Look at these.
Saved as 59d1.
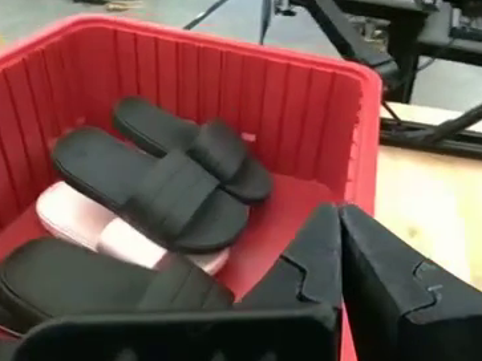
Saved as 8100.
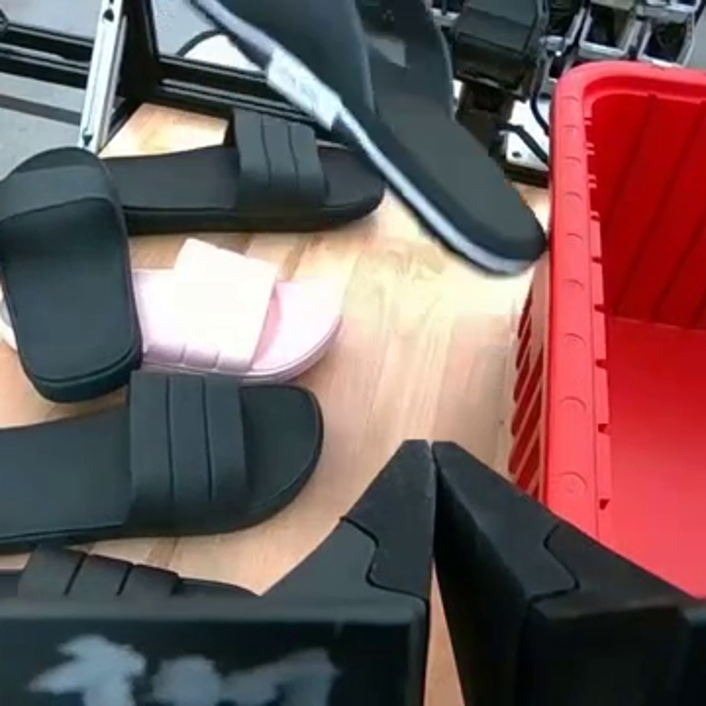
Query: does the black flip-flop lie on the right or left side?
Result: left
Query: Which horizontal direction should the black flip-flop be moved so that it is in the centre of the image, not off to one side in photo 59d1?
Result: right
